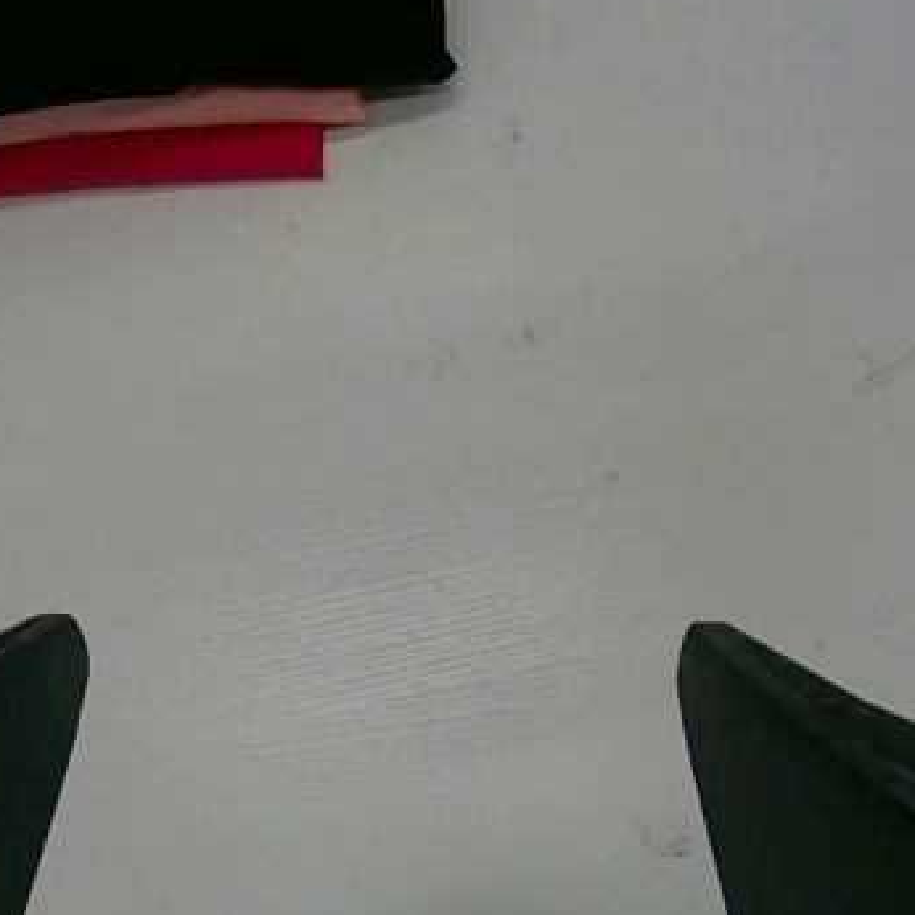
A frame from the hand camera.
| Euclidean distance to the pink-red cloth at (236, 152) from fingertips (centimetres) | 30.5 |
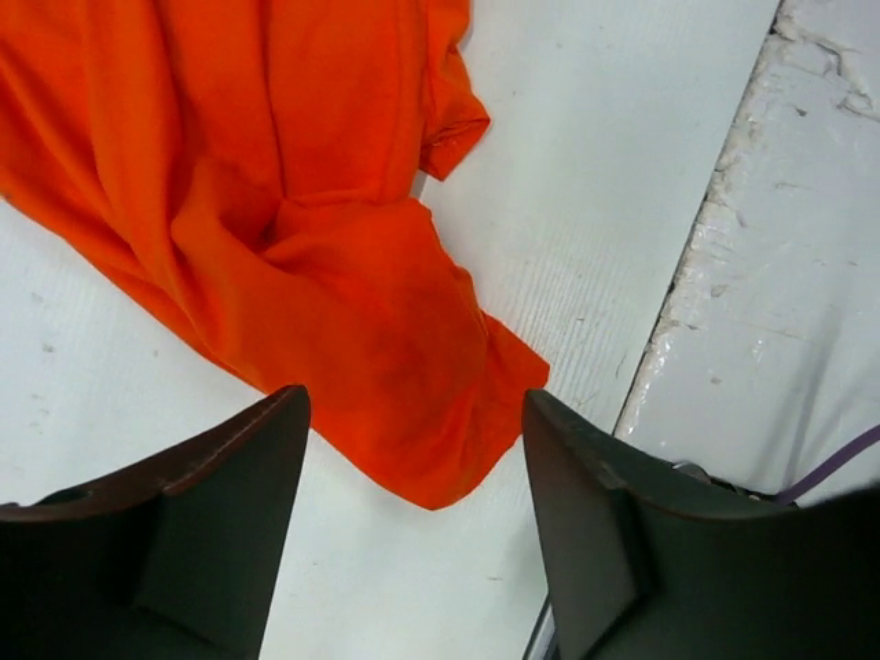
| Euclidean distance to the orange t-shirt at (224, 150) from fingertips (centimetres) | 20.9 |
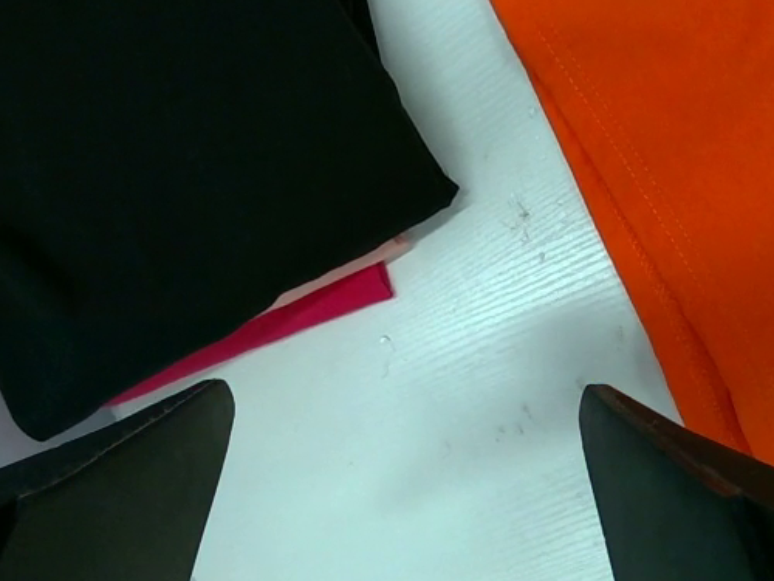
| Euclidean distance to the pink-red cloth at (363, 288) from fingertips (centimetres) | 17.0 |
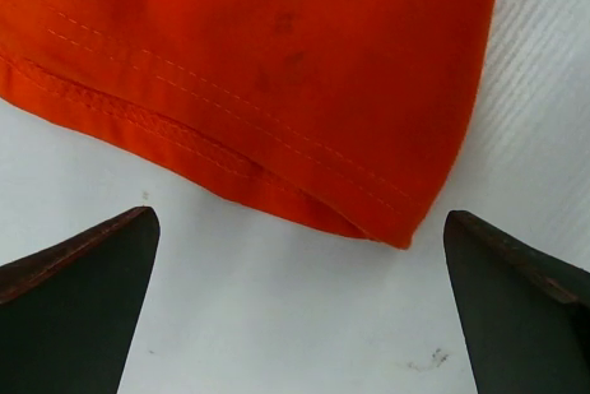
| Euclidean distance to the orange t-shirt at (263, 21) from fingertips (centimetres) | 6.0 |
